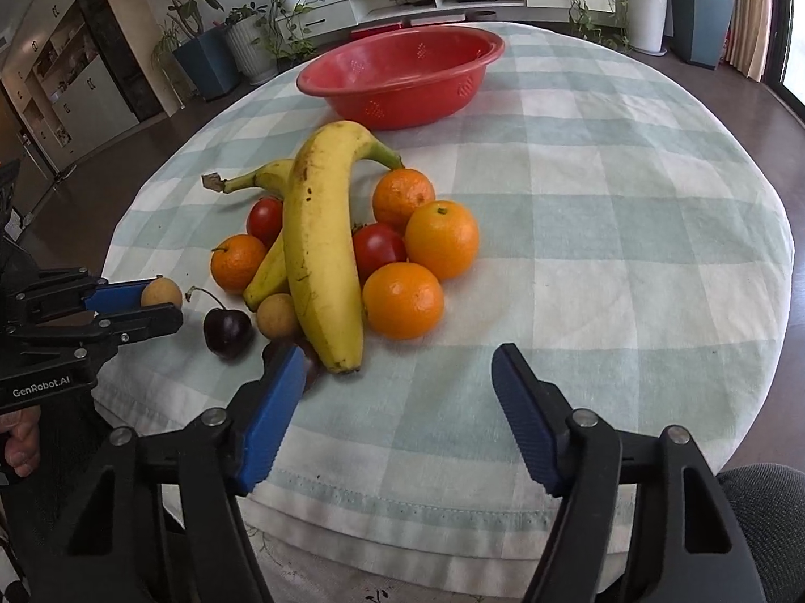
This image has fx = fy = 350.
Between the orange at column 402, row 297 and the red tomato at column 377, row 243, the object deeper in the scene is the red tomato.
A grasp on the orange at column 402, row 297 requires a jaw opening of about 0.035 m.
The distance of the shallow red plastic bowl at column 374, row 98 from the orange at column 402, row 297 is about 0.161 m.
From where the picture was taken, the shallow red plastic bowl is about 0.233 m away.
